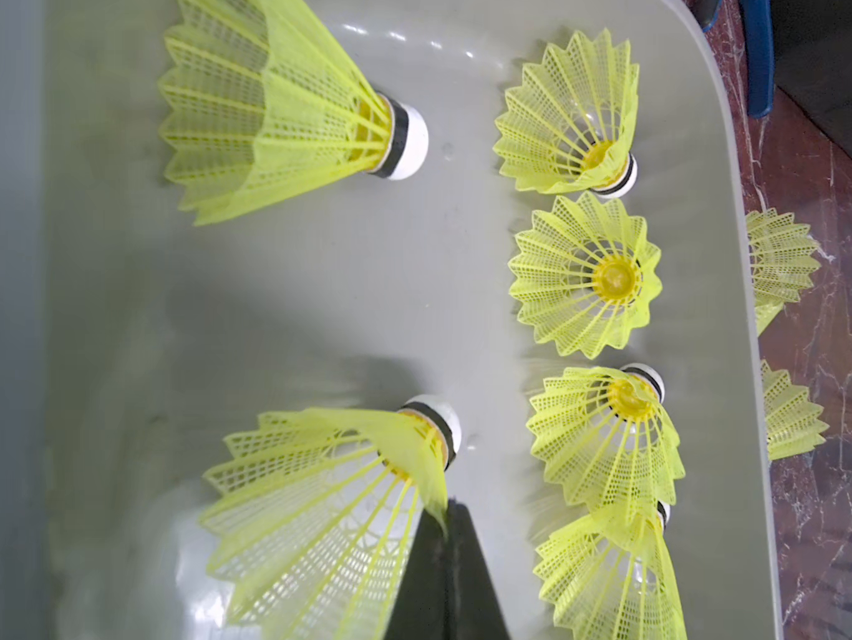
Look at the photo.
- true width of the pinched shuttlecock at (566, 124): 2.2 inches.
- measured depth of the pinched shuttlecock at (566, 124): 7.2 inches.
